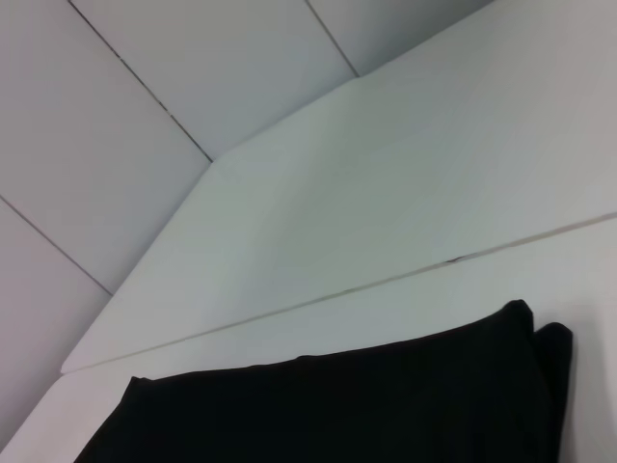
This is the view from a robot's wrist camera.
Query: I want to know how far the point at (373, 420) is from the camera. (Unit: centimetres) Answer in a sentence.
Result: The distance between the lens and the point at (373, 420) is 40.5 cm.
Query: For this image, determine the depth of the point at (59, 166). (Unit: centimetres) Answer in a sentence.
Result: The depth of the point at (59, 166) is 104.6 cm.
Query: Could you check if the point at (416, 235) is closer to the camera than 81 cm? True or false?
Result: true
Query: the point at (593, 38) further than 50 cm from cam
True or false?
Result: true
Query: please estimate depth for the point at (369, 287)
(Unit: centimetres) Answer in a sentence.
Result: The point at (369, 287) is at a depth of 53.4 cm.
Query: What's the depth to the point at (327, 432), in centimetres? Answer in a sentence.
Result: Along the camera's viewing axis, the point at (327, 432) is 42.7 cm out.
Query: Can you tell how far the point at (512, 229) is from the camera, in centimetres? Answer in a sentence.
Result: The depth at the point at (512, 229) is 46.7 cm.
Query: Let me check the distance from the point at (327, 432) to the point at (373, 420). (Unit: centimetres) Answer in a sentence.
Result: Going straight from the point at (327, 432) to the point at (373, 420) covers 4.2 cm.
